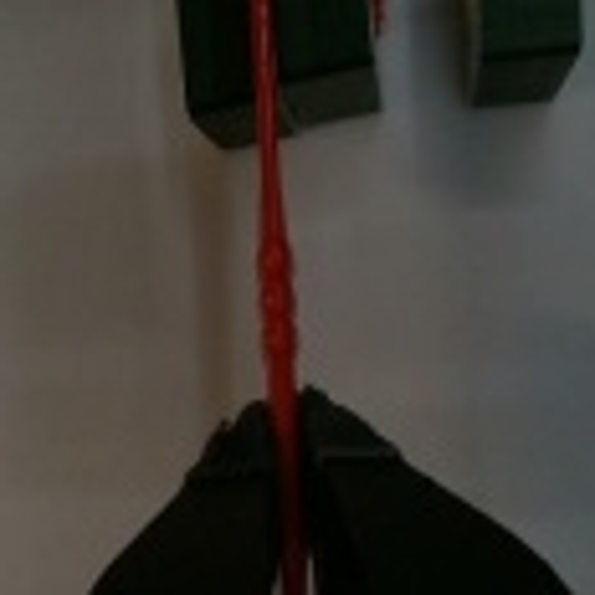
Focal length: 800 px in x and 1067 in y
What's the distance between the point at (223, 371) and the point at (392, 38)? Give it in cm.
7.6
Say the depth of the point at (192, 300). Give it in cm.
21.0
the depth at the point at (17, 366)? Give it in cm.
21.6
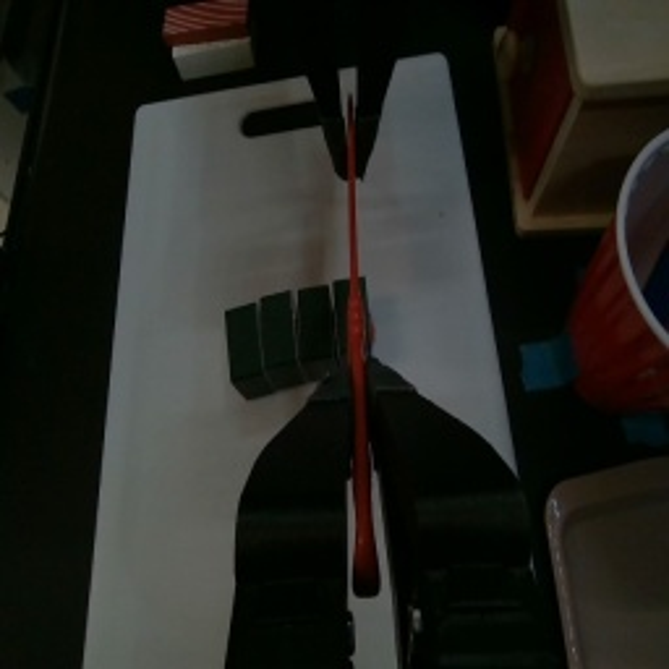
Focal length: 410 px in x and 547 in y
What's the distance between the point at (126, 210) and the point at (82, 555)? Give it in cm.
19.5
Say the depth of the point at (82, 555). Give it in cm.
26.2
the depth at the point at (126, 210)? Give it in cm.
32.9
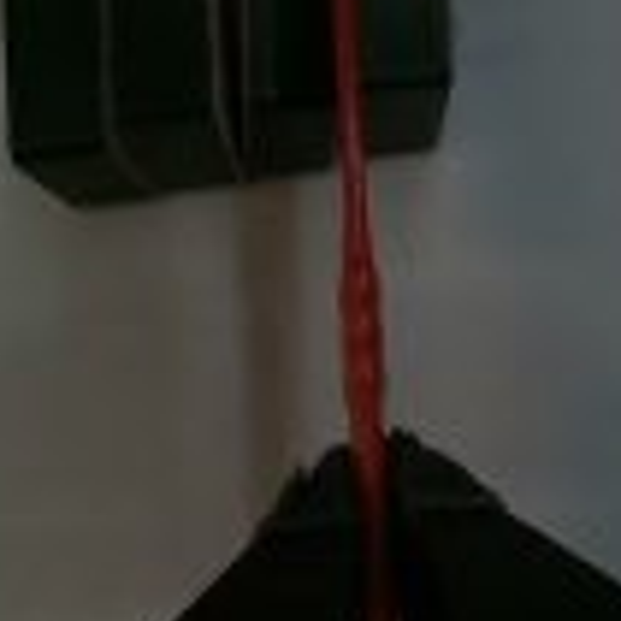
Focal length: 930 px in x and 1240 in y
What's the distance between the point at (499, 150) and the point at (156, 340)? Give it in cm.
8.9
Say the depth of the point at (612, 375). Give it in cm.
21.0
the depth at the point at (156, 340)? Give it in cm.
22.5
